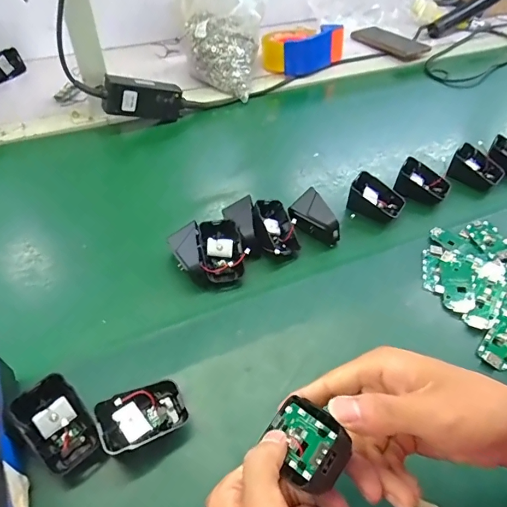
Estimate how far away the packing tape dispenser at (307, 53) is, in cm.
80.1
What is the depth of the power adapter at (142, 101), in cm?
62.9
